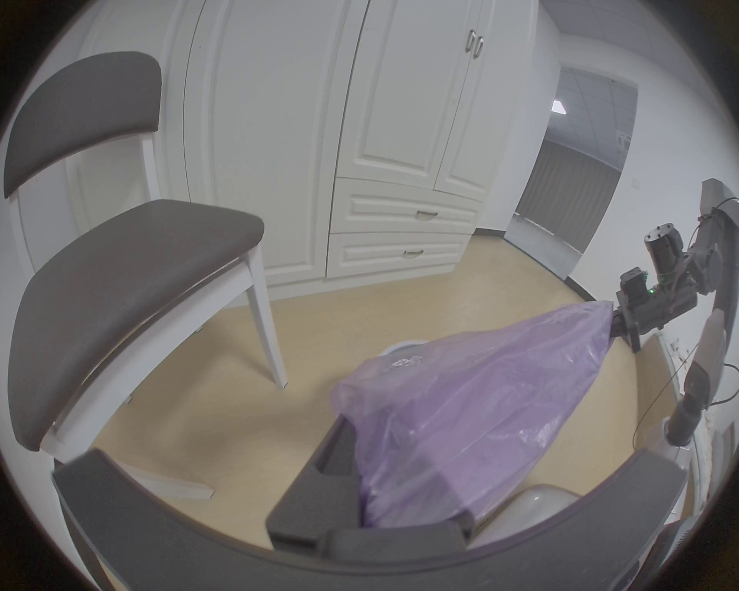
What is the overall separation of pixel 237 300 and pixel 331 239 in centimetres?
40.7

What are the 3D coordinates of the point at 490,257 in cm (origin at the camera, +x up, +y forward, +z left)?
(33.9, 154.4, -104.8)

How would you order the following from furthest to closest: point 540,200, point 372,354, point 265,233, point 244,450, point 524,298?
point 540,200, point 524,298, point 372,354, point 265,233, point 244,450

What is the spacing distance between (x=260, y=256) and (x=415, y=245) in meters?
0.711

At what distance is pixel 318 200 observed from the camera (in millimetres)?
547

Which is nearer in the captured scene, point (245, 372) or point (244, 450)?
point (244, 450)

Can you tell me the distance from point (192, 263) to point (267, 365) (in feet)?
1.501

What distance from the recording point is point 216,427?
1.165ft

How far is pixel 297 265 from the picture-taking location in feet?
2.181

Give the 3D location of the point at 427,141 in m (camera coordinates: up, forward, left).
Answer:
(0.526, 0.554, -0.196)

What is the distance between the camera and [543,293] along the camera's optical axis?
4.133 ft

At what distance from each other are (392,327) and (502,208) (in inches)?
84.02

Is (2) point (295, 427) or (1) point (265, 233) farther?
(1) point (265, 233)

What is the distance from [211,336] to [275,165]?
55.5 cm

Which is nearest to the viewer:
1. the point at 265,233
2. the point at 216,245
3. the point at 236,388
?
the point at 216,245

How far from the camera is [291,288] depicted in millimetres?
729

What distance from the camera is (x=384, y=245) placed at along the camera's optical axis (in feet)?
2.549

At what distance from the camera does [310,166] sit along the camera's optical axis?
18.55 inches

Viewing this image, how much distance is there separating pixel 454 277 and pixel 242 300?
1084 millimetres

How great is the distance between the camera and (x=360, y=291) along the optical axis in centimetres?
86.4

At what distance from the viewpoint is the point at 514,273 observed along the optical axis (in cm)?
140.2

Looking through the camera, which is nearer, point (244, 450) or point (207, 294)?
point (207, 294)

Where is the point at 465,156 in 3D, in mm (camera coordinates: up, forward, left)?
(562, 649, -383)
